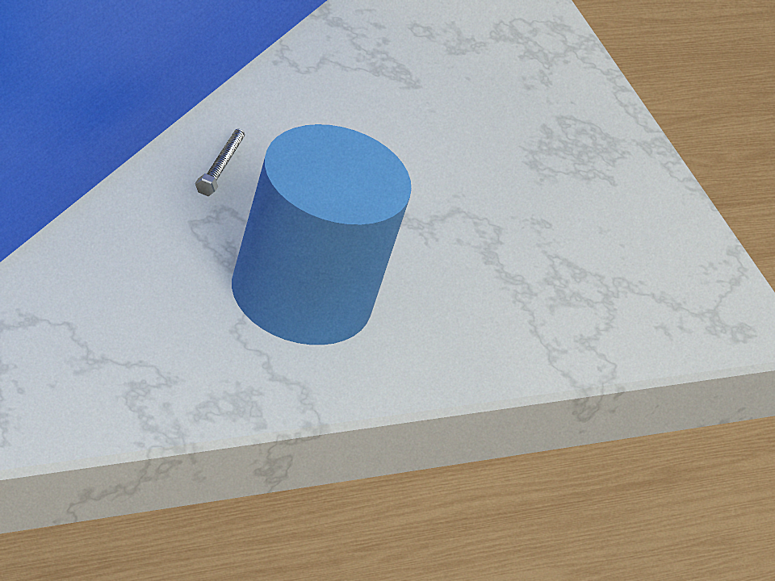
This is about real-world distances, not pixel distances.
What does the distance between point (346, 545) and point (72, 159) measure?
863 mm

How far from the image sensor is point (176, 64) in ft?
2.463

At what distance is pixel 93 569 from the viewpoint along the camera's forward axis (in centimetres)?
148.2

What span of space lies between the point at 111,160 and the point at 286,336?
8.5cm

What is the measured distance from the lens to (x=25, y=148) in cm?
68.0

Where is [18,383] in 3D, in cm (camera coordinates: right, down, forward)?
(-10.7, 2.7, 67.6)

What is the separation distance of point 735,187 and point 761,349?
46.95 inches

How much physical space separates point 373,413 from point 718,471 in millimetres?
1021

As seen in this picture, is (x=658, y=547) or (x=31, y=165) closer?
(x=31, y=165)

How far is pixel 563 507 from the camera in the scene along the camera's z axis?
63.95 inches

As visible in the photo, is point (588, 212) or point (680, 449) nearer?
point (588, 212)

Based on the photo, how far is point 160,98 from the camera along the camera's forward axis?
753 millimetres

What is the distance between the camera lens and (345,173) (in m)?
0.701

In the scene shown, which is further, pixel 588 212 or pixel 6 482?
pixel 588 212

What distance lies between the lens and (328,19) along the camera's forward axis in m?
0.843

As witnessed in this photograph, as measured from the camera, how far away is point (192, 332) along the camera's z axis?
2.324ft

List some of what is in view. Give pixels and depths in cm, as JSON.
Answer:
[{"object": "bolt", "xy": [219, 165], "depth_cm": 76.2}]

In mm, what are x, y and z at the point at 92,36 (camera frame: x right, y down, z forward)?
(-87, -75, 681)
